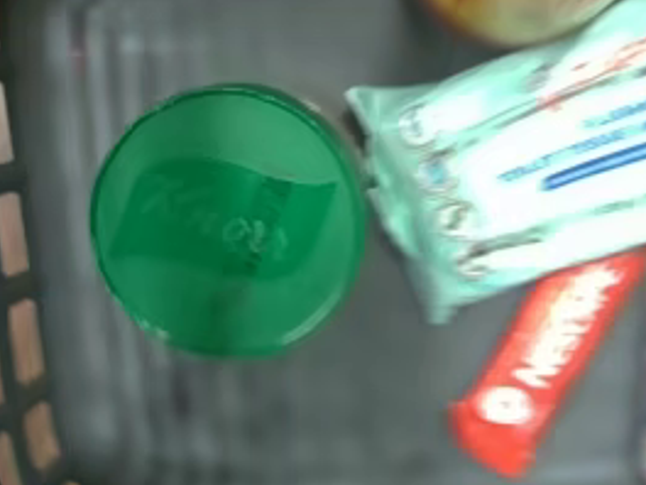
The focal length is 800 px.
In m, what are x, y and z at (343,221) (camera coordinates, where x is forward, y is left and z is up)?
(0.186, -0.005, 0.005)

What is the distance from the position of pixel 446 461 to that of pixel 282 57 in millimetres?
151

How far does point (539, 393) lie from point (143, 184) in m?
0.15

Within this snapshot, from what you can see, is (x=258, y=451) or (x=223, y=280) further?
(x=258, y=451)

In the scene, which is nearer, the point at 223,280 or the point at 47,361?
the point at 223,280

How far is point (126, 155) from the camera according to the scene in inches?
7.47

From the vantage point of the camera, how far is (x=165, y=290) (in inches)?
7.58

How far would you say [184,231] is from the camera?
189 mm

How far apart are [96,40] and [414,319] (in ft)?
0.47

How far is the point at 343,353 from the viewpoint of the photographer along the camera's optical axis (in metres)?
0.28

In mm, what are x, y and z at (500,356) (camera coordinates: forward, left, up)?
(268, -60, -38)

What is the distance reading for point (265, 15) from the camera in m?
0.26

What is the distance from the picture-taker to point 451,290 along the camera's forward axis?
25.5 cm

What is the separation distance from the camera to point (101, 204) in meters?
0.19

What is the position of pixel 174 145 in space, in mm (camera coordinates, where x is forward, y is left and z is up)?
(187, 34, 23)

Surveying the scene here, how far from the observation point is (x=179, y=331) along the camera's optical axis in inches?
7.63

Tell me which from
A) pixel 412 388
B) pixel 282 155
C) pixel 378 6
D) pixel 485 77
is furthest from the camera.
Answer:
pixel 412 388

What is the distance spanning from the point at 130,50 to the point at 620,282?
7.09 inches

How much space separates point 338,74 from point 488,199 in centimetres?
6.7

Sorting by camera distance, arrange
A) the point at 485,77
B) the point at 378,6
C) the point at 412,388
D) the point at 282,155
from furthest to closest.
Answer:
the point at 412,388, the point at 378,6, the point at 485,77, the point at 282,155

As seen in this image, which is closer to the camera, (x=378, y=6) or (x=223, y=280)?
(x=223, y=280)

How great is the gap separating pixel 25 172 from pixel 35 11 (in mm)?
53

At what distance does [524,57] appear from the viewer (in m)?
0.22
